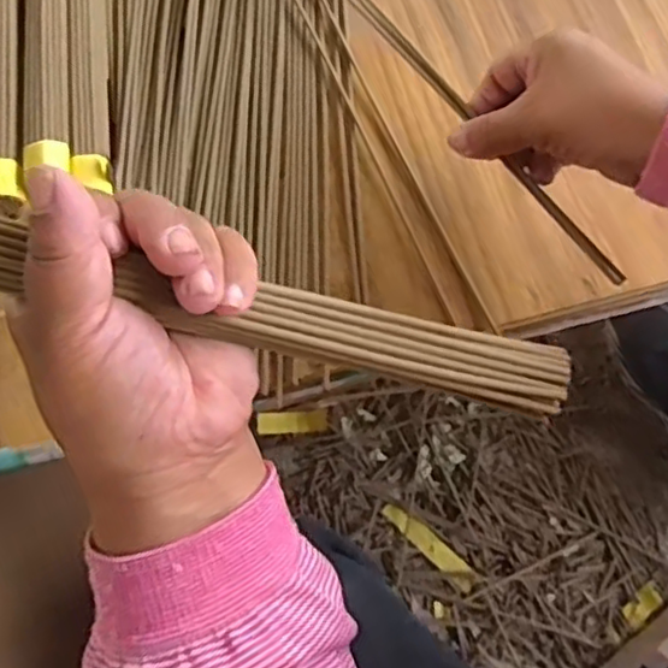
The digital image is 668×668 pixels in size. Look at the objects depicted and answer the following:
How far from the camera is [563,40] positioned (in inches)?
12.78

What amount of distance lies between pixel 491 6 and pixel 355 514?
1.716ft

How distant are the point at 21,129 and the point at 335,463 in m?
0.505

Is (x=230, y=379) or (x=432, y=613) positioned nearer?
(x=230, y=379)

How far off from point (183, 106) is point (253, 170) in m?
0.058

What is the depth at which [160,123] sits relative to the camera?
423mm

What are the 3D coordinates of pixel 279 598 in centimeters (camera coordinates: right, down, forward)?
(-1.6, 8.4, 27.7)

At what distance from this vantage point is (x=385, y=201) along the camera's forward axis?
414 millimetres

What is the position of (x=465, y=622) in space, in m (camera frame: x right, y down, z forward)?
(0.127, 0.261, 0.769)

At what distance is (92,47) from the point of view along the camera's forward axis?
1.398 ft

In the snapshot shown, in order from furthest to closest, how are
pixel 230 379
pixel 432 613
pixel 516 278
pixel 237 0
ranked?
1. pixel 432 613
2. pixel 237 0
3. pixel 516 278
4. pixel 230 379

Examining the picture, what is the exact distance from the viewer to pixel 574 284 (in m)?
0.403

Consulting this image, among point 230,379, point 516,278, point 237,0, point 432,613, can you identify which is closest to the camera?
point 230,379

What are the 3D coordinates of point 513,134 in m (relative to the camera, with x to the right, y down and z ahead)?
(0.086, -0.096, 0.344)

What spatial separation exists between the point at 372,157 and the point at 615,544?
21.07 inches

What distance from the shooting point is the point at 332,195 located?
0.417m

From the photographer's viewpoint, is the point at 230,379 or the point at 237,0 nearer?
the point at 230,379

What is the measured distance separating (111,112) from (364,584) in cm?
28.1

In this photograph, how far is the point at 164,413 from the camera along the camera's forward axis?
0.251 m

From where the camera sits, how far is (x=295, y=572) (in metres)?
0.286

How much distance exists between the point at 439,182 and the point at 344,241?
0.212 feet

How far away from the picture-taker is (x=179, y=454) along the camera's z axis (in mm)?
259
